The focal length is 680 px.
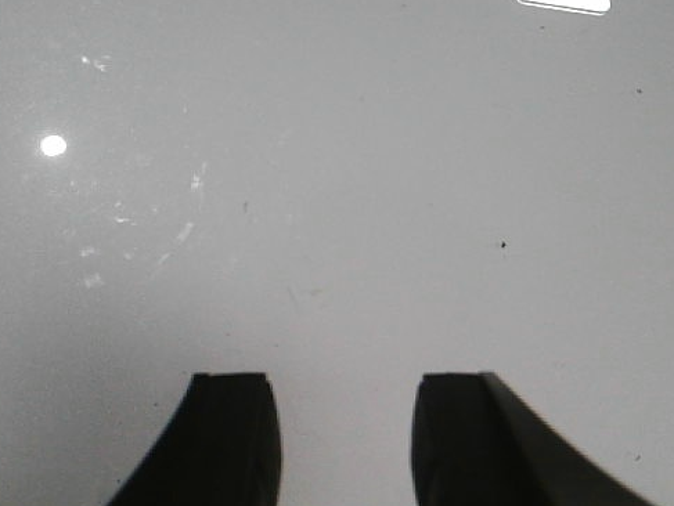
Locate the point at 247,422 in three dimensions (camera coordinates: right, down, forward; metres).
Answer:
(-0.012, 0.023, 0.091)

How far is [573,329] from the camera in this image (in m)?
0.382

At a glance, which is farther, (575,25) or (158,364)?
(575,25)

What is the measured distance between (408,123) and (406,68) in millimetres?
42

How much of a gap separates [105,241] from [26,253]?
3.8 centimetres

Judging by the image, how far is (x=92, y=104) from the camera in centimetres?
38.6

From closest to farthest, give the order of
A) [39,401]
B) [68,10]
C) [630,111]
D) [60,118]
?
[39,401] < [60,118] < [68,10] < [630,111]

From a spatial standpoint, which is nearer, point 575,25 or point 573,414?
point 573,414

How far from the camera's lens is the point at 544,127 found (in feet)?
1.427

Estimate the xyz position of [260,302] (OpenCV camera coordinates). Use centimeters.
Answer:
(-4.0, 2.6, 35.7)

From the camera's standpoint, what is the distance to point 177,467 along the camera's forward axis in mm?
82

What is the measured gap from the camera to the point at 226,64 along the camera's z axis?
41.3 centimetres

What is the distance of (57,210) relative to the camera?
1.175 feet

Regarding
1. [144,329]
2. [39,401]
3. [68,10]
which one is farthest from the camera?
[68,10]

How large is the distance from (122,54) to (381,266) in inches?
7.81

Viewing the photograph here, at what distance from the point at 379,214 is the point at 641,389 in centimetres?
17.0

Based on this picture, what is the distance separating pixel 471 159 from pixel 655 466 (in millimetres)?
195

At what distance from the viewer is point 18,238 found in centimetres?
34.8

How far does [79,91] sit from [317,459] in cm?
24.3

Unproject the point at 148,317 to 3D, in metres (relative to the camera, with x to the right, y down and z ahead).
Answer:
(-0.095, 0.032, 0.344)

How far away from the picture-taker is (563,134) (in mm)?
435

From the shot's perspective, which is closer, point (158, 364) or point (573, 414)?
point (158, 364)

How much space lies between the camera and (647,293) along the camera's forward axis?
0.399m
